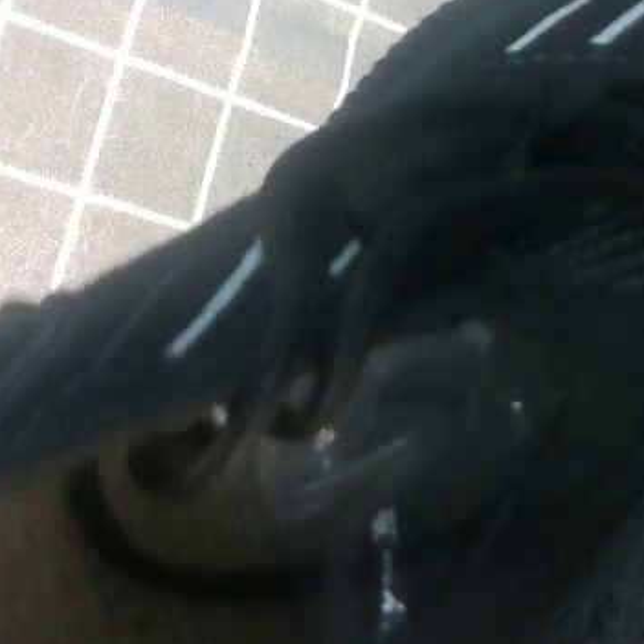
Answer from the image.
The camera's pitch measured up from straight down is 23°.
